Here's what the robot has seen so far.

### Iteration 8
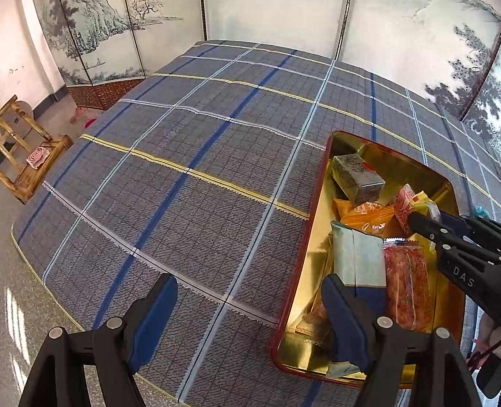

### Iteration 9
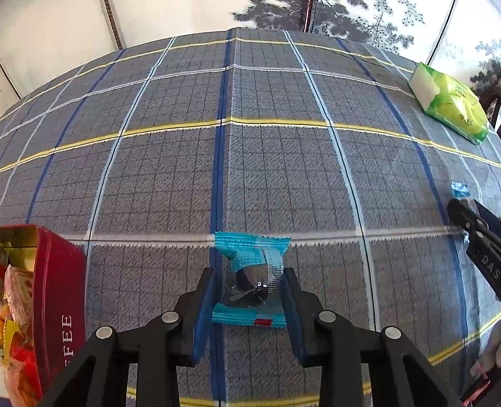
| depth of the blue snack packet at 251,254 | 107 millimetres |
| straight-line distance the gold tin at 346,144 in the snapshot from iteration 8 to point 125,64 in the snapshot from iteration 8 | 1339 millimetres |
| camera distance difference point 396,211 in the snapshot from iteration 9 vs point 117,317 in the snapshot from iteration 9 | 40 millimetres |
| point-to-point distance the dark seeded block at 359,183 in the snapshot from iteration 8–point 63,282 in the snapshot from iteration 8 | 332 millimetres |
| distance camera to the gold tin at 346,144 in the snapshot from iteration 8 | 237 millimetres |
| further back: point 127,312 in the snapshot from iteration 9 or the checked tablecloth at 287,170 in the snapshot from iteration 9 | the checked tablecloth at 287,170 in the snapshot from iteration 9 |
